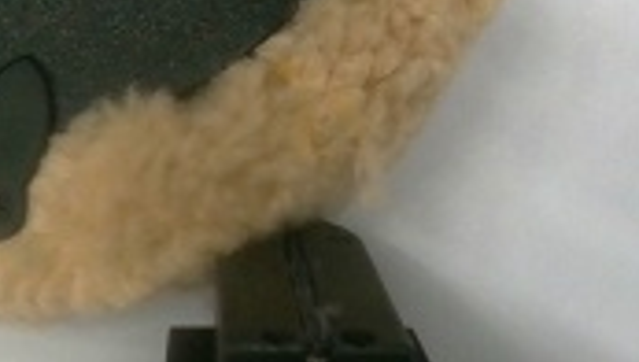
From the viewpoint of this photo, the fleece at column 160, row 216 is 9.5 cm away.
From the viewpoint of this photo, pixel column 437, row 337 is 11.9 cm away.
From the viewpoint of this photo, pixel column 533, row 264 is 12.4 cm away.
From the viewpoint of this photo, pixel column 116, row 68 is 10.2 cm away.
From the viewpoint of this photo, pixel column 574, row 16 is 13.4 cm away.
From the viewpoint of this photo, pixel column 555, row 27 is 13.4 cm away.
